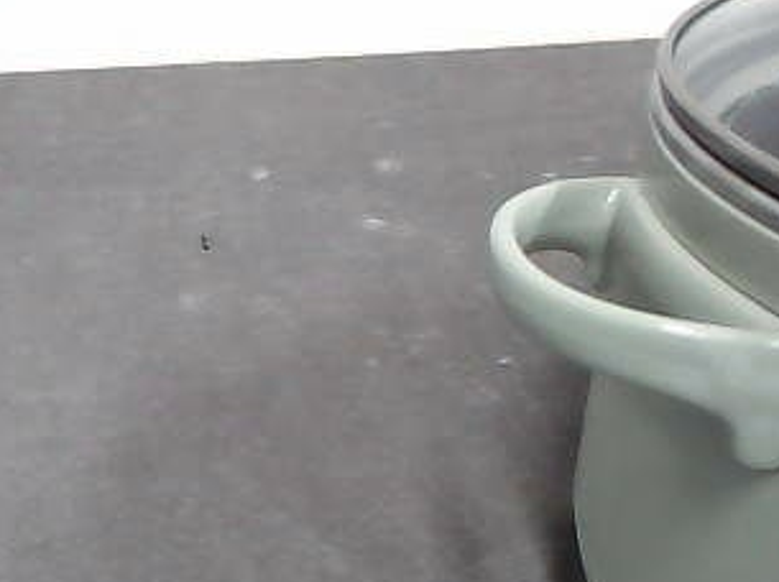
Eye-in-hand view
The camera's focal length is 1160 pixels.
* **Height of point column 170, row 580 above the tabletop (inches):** 0.0
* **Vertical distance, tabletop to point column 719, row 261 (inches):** 4.9
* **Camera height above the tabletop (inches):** 8.4
